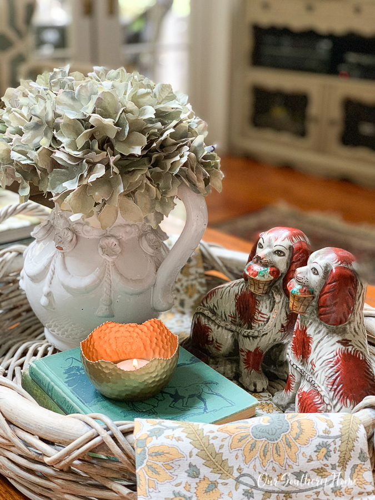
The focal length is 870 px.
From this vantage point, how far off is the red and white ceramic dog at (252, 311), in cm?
Roughly 99.3 cm from the viewpoint.
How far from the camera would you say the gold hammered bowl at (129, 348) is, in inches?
Its depth is about 36.0 in.
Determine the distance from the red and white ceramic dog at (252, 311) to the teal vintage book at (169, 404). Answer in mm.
approx 150 mm
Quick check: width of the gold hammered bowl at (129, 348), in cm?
10.0 cm
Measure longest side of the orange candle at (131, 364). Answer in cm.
Around 3.4 cm long.
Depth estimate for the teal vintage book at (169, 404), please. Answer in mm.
About 922 mm from the camera.
